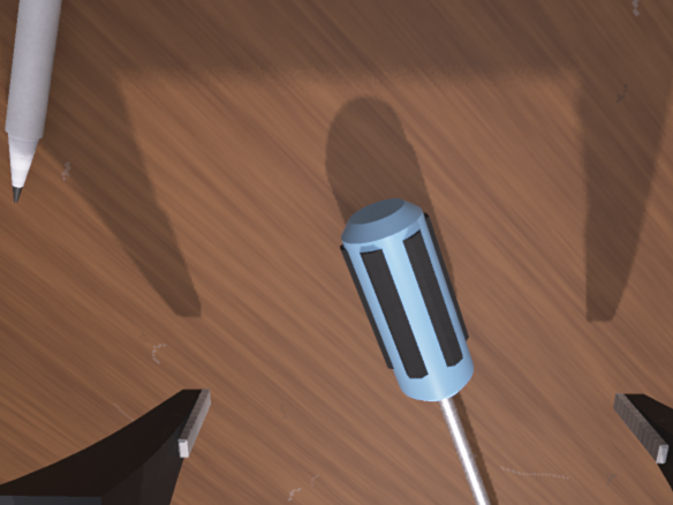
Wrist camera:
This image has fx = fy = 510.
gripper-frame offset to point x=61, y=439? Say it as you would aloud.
Left: ten centimetres; down: three centimetres; forward: one centimetre.
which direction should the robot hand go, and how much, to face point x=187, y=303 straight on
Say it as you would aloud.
Left: six centimetres; up: two centimetres.
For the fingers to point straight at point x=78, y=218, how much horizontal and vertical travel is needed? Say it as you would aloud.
Left: eight centimetres; up: four centimetres.
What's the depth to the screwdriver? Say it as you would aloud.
Eleven centimetres.
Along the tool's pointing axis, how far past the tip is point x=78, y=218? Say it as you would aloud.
One centimetre.
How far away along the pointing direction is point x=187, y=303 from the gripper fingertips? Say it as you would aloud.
One centimetre.
